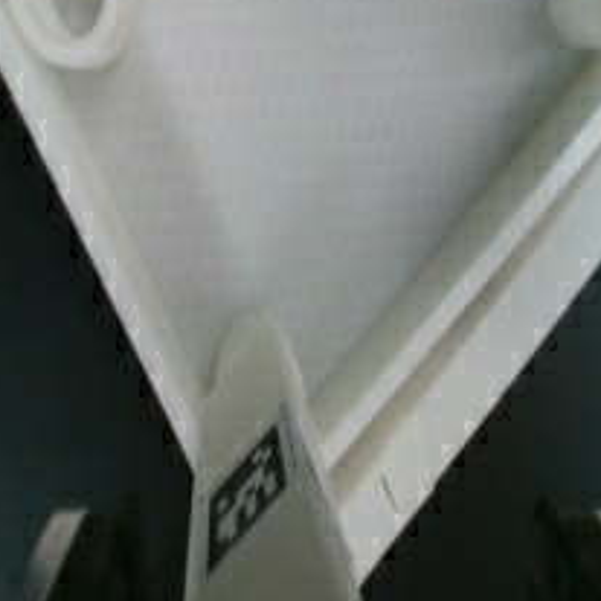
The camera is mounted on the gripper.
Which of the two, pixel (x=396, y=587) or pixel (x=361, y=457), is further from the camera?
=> pixel (x=396, y=587)
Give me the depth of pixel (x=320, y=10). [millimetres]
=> 169
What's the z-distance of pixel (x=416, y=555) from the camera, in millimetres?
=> 211
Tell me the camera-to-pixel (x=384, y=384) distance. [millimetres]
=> 173
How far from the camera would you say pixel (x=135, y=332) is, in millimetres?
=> 148
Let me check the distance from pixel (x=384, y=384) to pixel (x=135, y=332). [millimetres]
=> 89
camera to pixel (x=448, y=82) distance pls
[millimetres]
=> 181
